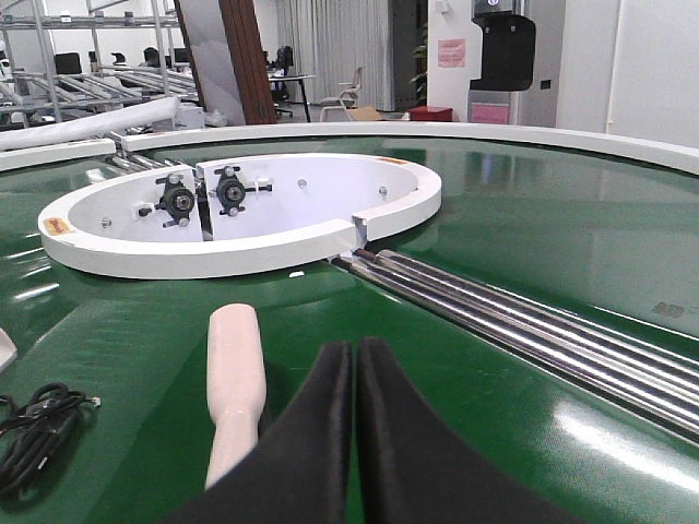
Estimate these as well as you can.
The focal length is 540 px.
point (x=297, y=280) depth estimate:
63 centimetres.
viewer distance to point (x=68, y=343):
52 centimetres.
point (x=227, y=195) depth (from camera):
113 centimetres.
depth of point (x=108, y=131):
187 centimetres.
depth to point (x=192, y=119):
202 centimetres.
distant one of point (x=640, y=61), point (x=248, y=102):
Point (x=640, y=61).
